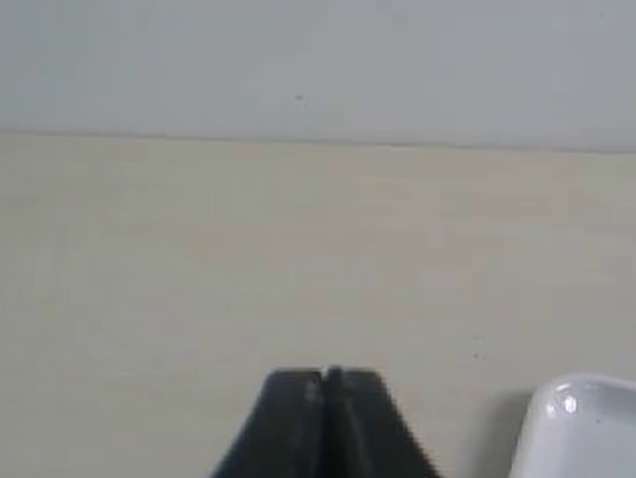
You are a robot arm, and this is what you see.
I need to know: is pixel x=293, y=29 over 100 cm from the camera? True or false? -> False
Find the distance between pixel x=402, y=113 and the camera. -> About 67.6 cm
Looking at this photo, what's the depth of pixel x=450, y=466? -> About 41.3 cm
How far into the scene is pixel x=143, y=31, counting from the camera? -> About 65.2 cm
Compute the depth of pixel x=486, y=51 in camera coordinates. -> About 64.9 cm
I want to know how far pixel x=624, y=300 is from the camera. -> About 52.6 cm
